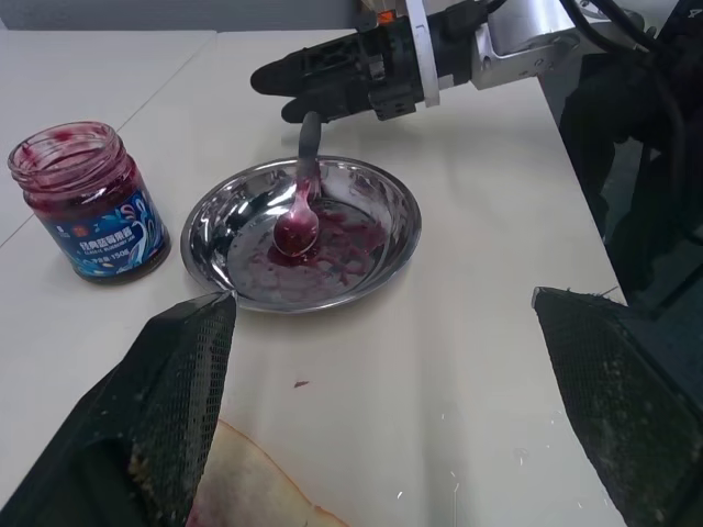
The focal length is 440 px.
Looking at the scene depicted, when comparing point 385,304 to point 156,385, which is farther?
point 385,304

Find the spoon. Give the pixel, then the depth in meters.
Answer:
[301, 219], 0.266 meters

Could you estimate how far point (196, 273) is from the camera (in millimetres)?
228

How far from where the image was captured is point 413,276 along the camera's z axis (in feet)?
0.813

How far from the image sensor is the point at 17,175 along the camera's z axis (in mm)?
212

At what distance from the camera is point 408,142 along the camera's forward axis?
34.9 centimetres

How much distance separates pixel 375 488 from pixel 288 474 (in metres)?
0.035

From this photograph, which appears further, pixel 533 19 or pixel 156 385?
pixel 533 19

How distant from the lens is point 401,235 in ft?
0.815

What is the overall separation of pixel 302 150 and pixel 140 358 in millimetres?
243

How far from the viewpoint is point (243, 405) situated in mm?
197

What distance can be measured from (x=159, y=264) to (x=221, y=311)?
195mm

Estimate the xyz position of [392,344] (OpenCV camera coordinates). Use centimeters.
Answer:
(2.1, 3.8, 21.6)

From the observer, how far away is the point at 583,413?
81mm

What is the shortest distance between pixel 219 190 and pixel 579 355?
23.6 cm

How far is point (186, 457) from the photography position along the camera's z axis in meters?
0.071

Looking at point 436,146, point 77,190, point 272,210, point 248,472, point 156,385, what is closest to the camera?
point 156,385

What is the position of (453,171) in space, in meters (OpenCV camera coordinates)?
(0.075, -0.070, 0.320)
